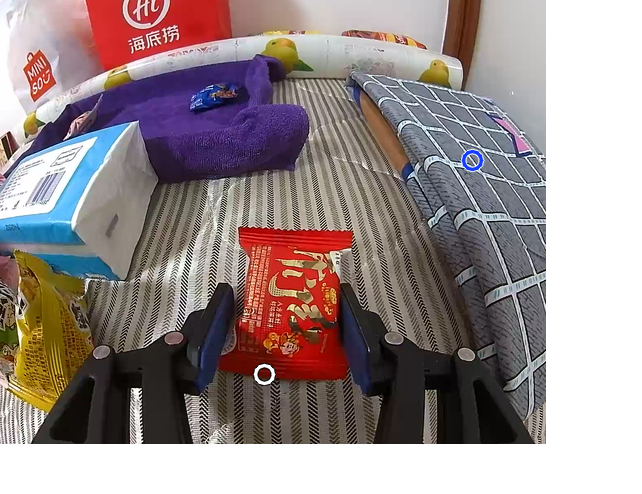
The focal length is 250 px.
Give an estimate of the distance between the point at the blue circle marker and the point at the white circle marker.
189 millimetres.
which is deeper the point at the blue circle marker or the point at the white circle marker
The point at the blue circle marker.
